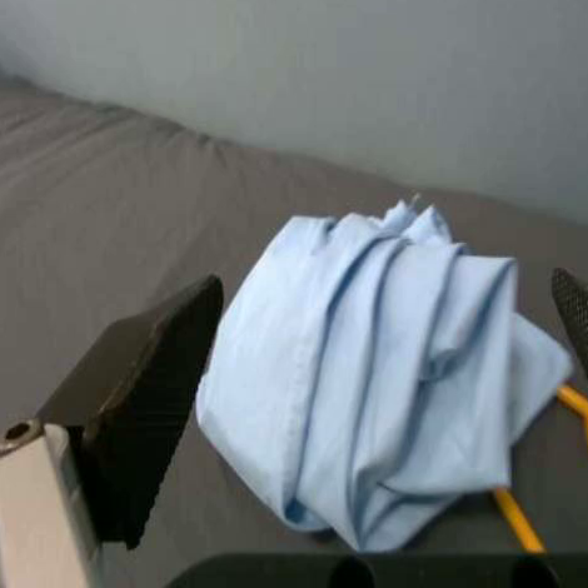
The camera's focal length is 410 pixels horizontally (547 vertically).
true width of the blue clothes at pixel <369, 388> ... 253 mm
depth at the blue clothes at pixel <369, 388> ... 270 mm
